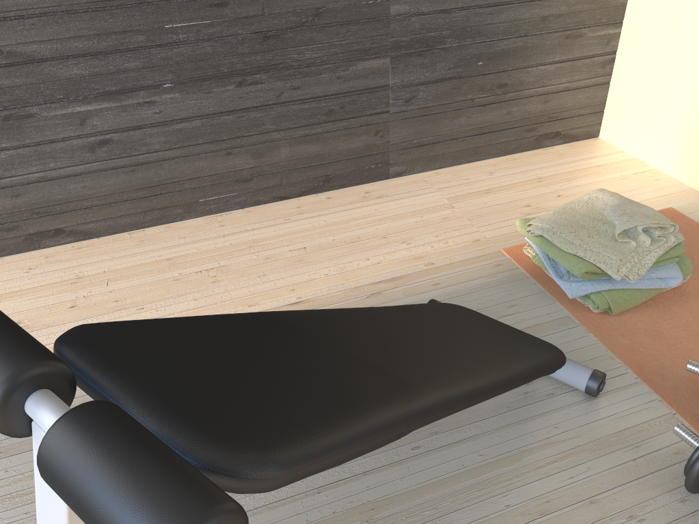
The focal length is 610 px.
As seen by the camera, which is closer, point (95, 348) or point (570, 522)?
point (95, 348)

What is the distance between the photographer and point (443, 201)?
2.32 meters

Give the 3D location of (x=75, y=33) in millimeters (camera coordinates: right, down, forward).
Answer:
(-823, -685, 1817)

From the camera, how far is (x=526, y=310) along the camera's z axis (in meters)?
1.77

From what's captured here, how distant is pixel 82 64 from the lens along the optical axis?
1.87 m

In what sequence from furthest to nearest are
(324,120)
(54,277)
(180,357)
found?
(324,120)
(54,277)
(180,357)

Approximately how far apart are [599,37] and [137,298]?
2064 mm

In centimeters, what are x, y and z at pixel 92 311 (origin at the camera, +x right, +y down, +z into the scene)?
(-78, 15, 183)

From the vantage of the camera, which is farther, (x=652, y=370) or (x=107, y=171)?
(x=107, y=171)

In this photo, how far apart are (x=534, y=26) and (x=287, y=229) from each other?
4.07 ft

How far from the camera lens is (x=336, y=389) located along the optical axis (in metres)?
0.76

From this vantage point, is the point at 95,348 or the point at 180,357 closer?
the point at 95,348

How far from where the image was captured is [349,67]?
2.17 metres

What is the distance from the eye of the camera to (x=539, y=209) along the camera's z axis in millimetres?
2241

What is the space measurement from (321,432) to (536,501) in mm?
806

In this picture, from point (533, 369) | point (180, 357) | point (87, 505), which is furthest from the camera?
point (533, 369)

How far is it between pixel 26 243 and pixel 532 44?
6.64 feet

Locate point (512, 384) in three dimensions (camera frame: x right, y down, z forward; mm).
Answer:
(293, 220, 1089)

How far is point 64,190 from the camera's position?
6.73ft

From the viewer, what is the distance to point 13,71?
1813mm

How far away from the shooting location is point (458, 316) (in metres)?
1.44

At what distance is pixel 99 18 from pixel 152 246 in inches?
29.4

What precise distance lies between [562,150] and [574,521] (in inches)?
72.0
